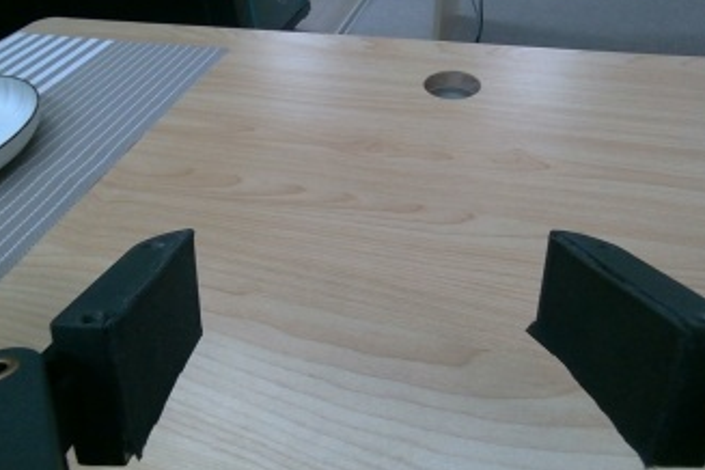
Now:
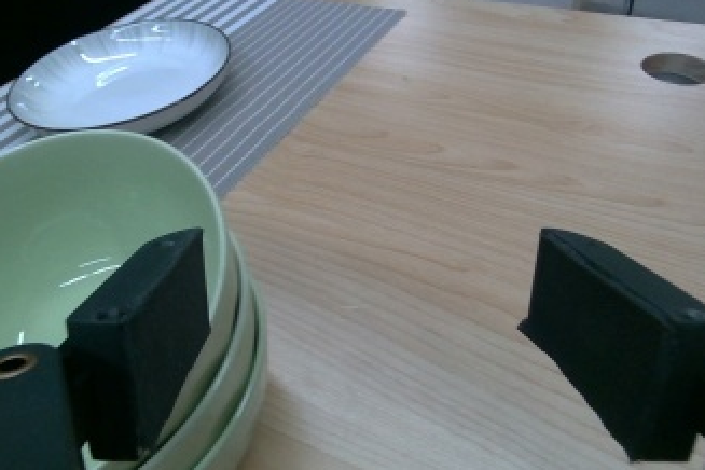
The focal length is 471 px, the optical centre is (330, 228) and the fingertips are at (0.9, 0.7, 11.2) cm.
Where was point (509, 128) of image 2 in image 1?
[304, 153]
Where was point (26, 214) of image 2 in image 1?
out of view
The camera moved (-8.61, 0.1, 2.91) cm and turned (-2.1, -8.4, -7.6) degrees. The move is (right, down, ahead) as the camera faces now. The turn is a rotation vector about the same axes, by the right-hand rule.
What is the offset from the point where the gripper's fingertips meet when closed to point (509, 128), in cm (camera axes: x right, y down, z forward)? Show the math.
Match in image 1: (304, 153)
Lens distortion: small
Corrected for the turn = (304, 153) rotated by (2.1, 8.4, 7.6) degrees = (385, 137)
Parallax in x = 385 - 509 = -124 px
Pixels from centre = 385 - 330 = 55 px
Depth = (focal length * move right - pixels from centre * move ahead) / parallax = (471 * (-8.61) - 55 * 2.91) / (-124) = (-4055.31 - 160.05) / (-124) = -4215.36 / (-124) = 34.0 cm
Right of the camera = (x - centre x) * depth / focal length = (509 - 330) * 34.0 / 471 = 12.9 cm
Down from the camera = (y - centre y) * depth / focal length = (128 - 228) * 34.0 / 471 = -7.2 cm
From the fingertips = (right, down, depth) - fingertips = (12.9, -7.2, 34.0) - (0.9, 0.7, 11.2) = (12.0, -7.9, 22.8) cm
Between the fingers? no
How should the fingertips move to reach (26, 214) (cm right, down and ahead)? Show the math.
Match in image 1: out of view, so can't triangulate
Depth: about 17.1 cm
Right of the camera: about -11.2 cm
Down from the camera: about -0.5 cm
From the fingertips = (right, down, depth) - fingertips = (-11.2, -0.5, 17.1) - (0.9, 0.7, 11.2) = (-12.1, -1.2, 5.9) cm
Between the fingers? no
